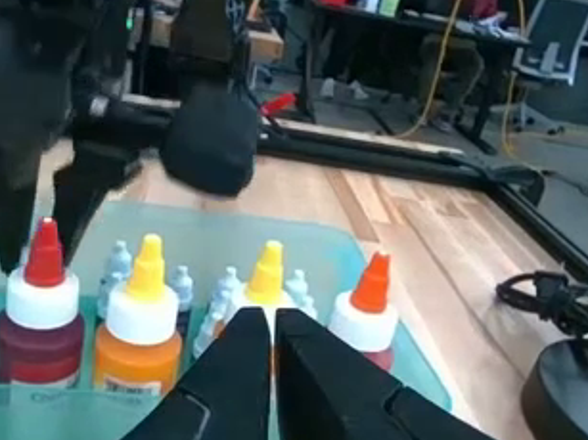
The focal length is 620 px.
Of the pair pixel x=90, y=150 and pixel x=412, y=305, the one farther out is pixel x=412, y=305.
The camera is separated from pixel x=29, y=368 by twenty-one centimetres.
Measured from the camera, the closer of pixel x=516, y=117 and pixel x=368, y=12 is pixel x=368, y=12.
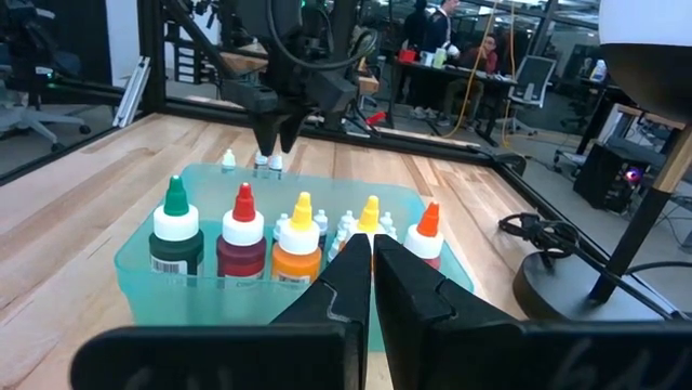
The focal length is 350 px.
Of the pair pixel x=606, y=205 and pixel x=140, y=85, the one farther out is pixel x=606, y=205.
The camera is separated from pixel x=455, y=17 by three hundred twenty-one centimetres.
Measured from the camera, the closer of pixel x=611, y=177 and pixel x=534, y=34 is pixel x=611, y=177.
